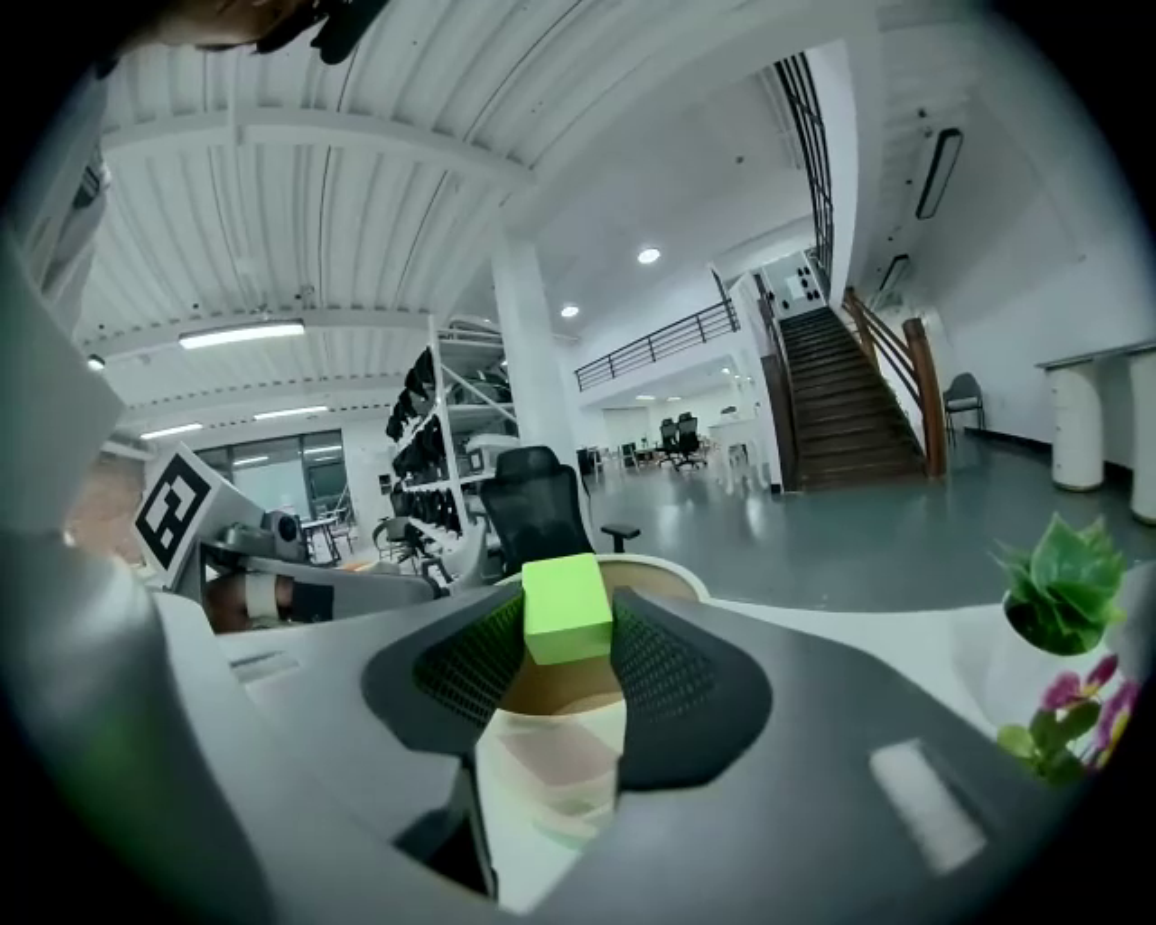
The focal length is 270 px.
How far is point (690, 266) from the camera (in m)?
4.860
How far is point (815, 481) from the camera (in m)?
1.992
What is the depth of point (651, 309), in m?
5.661
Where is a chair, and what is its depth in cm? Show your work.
Location: (537, 503)
Opposite edges: (488, 518), (577, 494)
Size in pixels = sqrt((577 - 488)^2 + (518 - 494)^2) = 92 px
Actual size ≈ 46.9 cm
Depth = focal length * actual size / size in pixels = 270 * 46.9 / 92 = 137.6 cm
